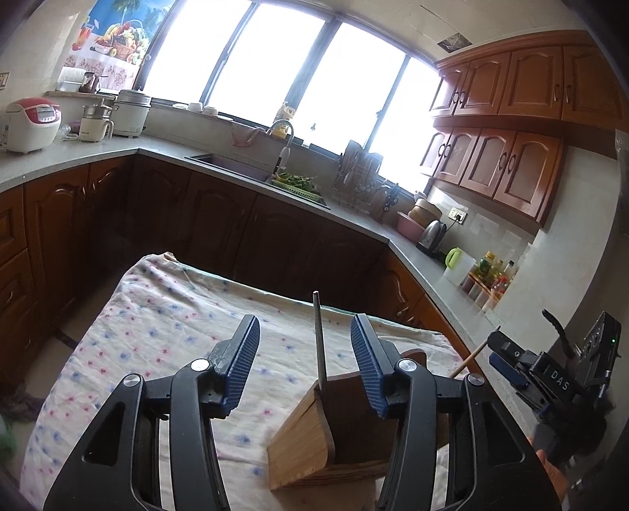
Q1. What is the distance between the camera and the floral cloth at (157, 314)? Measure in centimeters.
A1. 30.7 centimeters

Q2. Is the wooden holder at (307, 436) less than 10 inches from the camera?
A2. yep

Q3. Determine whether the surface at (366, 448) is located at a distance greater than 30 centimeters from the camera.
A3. nope

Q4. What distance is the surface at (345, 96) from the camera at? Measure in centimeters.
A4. 152.7 centimeters

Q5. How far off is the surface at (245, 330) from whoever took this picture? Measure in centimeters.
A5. 10.1 centimeters

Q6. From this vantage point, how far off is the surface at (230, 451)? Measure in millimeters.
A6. 187 millimeters

